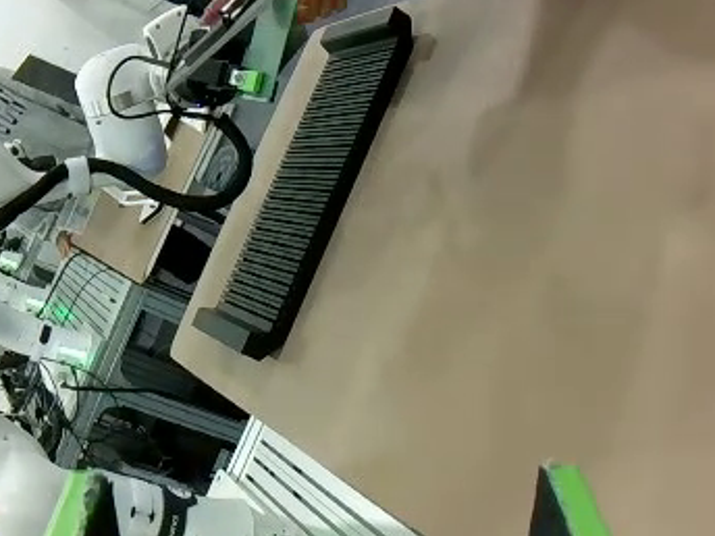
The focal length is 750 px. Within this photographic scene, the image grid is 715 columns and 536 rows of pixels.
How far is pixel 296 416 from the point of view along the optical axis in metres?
0.816

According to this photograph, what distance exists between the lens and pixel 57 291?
2.614 m

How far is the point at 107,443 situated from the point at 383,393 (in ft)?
6.351

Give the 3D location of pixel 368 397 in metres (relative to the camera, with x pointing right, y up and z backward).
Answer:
(0.012, -0.128, -0.732)

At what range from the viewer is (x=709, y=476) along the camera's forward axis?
0.426m

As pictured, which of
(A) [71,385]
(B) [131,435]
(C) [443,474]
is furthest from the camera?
(B) [131,435]

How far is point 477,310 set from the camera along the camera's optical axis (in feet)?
2.170

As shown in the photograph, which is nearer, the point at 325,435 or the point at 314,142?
the point at 325,435

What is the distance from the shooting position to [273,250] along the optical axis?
96.5cm

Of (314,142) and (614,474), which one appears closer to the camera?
(614,474)

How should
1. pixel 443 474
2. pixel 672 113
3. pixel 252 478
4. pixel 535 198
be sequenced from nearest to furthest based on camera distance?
1. pixel 672 113
2. pixel 443 474
3. pixel 535 198
4. pixel 252 478

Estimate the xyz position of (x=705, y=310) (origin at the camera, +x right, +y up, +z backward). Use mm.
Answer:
(240, -29, -478)

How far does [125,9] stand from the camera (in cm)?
501.9

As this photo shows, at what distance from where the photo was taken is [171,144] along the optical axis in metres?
2.155

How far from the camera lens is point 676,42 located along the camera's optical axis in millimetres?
587

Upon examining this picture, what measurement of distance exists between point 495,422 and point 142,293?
5.051 ft

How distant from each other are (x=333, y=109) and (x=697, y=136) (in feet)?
1.824

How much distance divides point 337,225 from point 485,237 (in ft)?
0.861

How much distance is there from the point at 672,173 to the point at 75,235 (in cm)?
247.2

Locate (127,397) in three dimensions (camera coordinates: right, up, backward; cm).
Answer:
(-63.8, -36.4, -200.0)

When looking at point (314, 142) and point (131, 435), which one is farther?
point (131, 435)

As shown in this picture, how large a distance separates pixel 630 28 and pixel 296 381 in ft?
1.702

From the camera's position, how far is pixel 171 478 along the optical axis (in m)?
2.644
